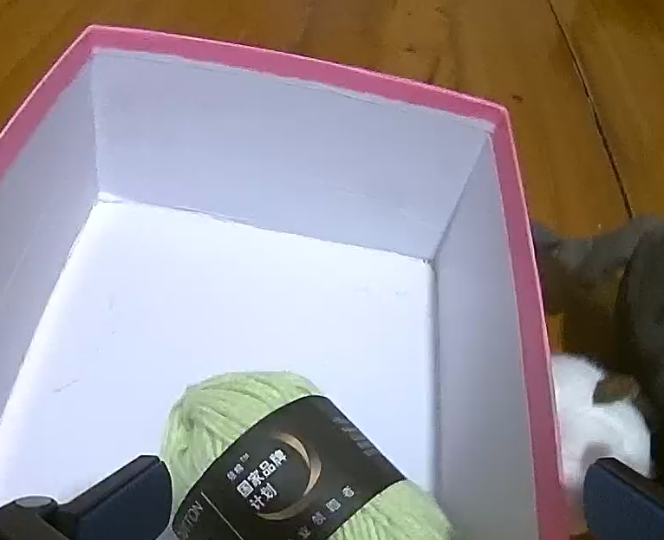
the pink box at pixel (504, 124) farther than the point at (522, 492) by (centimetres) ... 10.0
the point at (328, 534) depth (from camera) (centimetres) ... 18.5
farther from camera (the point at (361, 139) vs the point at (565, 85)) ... point at (565, 85)
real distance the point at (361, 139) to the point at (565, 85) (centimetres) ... 33.3
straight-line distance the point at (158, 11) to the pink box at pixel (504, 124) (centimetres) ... 34.8
